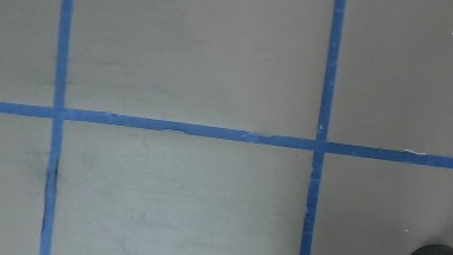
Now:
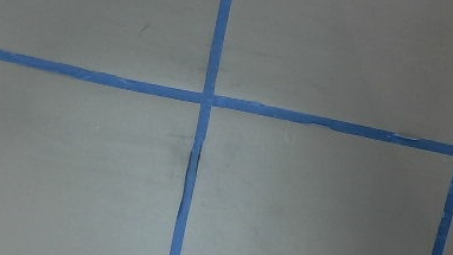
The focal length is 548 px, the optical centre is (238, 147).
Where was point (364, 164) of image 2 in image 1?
[222, 166]
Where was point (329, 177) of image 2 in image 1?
[188, 182]
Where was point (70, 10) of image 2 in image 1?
out of view
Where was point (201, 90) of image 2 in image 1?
[50, 105]
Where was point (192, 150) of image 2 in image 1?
[49, 165]
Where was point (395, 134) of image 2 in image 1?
[249, 133]
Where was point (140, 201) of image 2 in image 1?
[2, 222]
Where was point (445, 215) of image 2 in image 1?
[308, 210]
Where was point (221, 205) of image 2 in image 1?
[83, 220]
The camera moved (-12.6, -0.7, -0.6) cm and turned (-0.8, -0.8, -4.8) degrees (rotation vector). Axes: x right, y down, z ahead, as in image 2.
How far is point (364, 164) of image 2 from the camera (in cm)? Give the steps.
Same point in image 1: (222, 166)
Lens distortion: small
With the camera's turn undone = (222, 166) rotated by (0.8, 0.8, 4.8) degrees = (228, 157)
Disparity in x = 228 - 364 = -136 px
Pixels from centre = 228 - 238 = -10 px
Depth = (focal length × move right - pixels from centre × move ahead) / disparity = (548 × (-12.6) - (-10) × (-0.6)) / (-136) = (-6904.8 - 6) / (-136) = -6910.8 / (-136) = 50.8 cm
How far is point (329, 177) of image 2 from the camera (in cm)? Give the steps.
Same point in image 1: (188, 182)
Lens distortion: small
With the camera's turn undone = (188, 182) rotated by (0.8, 0.8, 4.8) degrees = (193, 170)
Disparity in x = 193 - 329 = -136 px
Pixels from centre = 193 - 238 = -45 px
Depth = (focal length × move right - pixels from centre × move ahead) / disparity = (548 × (-12.6) - (-45) × (-0.6)) / (-136) = (-6904.8 - 27) / (-136) = -6931.8 / (-136) = 51.0 cm
